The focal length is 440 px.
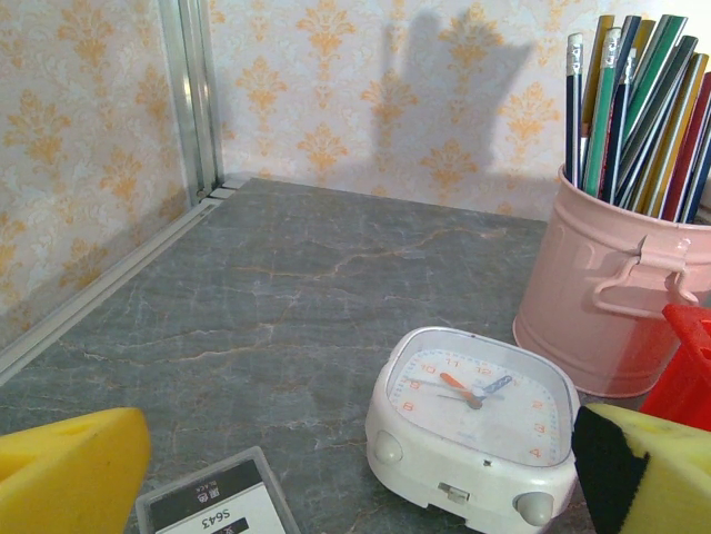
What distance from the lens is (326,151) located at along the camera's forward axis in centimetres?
50.2

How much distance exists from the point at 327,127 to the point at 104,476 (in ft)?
1.481

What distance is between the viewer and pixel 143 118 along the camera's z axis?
43.6cm

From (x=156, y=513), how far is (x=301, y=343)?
0.127 m

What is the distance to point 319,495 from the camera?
199 millimetres

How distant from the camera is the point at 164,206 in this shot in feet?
1.623

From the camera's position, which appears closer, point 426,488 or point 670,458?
point 670,458

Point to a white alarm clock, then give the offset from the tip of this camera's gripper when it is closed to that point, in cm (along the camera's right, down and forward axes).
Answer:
(478, 417), offset (5.7, 3.3, 10.4)

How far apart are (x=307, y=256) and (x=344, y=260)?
32mm

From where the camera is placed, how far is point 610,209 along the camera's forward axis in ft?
0.679

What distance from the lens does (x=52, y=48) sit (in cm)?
32.6

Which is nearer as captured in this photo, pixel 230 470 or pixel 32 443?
pixel 32 443

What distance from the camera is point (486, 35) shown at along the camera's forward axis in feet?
1.332

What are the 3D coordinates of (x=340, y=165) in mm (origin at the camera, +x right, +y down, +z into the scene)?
(-11, -119, 507)

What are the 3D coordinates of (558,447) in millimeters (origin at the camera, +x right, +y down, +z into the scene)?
(86, 74, 179)

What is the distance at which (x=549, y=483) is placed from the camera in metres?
0.160

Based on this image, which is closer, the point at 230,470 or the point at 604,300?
the point at 230,470

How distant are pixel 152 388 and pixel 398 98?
35.9 centimetres

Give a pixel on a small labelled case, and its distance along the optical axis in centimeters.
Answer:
(217, 506), 18.2 centimeters
